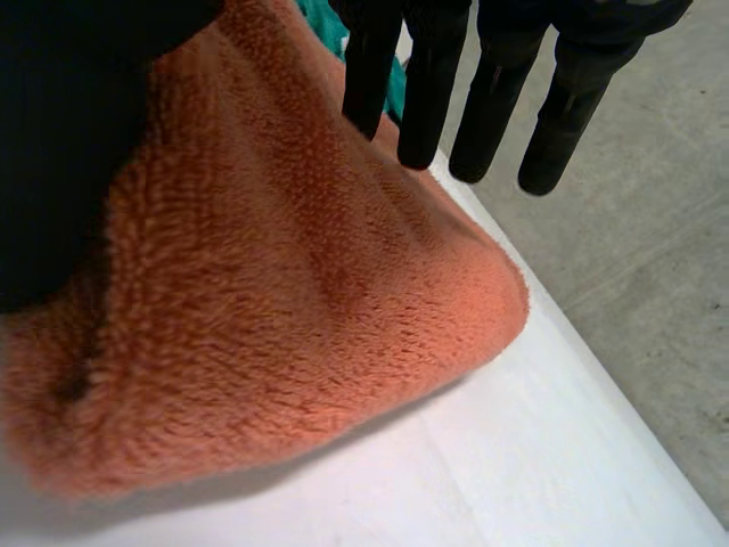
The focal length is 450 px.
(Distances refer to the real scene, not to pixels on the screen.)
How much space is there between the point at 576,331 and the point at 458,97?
1.514ft

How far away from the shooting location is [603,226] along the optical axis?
0.643 m

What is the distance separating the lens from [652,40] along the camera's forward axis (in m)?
0.643

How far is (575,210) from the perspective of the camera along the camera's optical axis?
2.195 ft

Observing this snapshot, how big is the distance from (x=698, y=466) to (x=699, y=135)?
42.2cm

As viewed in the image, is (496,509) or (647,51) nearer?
(496,509)

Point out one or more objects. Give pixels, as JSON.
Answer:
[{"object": "towel", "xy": [285, 318]}]

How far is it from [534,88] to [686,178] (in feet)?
0.895

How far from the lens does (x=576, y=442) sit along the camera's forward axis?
284 mm

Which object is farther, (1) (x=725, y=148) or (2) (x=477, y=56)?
(2) (x=477, y=56)

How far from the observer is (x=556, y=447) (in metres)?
0.252

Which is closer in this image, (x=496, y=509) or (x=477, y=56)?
(x=496, y=509)

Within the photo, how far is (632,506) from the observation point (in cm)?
28.6

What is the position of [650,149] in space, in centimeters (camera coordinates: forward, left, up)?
(62.2, -40.6, 16.8)

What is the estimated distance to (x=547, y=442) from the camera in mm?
245

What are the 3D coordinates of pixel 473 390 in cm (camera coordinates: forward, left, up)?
(22.1, -5.5, -5.9)

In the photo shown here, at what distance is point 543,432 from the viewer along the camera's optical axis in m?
0.251

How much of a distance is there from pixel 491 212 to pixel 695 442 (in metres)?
0.415
